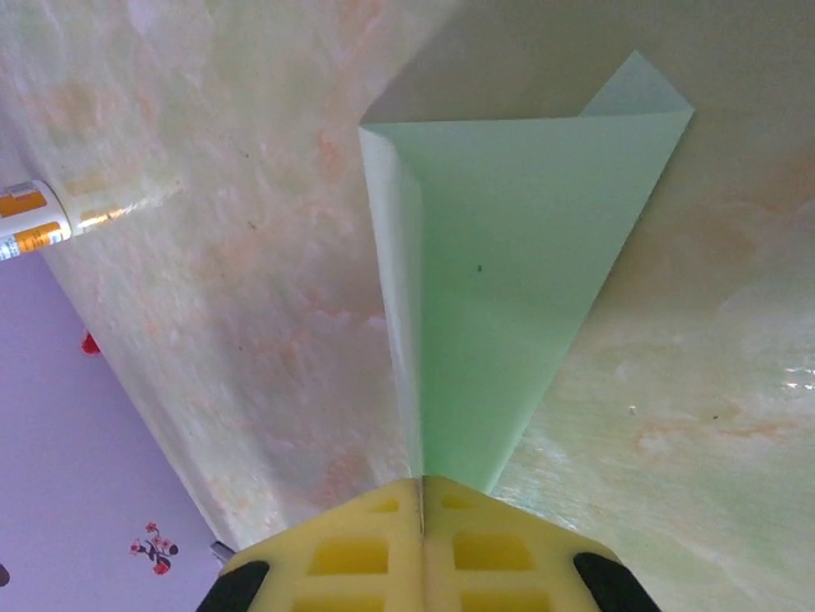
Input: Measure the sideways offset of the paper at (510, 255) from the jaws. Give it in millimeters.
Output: Right: 22 millimeters.
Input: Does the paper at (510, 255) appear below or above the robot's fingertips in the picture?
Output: Above.
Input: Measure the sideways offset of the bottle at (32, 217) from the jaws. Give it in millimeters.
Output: Left: 296 millimeters.
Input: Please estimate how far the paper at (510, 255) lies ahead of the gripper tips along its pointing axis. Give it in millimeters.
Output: Approx. 42 millimeters.
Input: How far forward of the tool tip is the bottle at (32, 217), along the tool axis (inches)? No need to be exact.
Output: Approx. 12 inches.
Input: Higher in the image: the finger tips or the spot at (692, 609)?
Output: The finger tips.
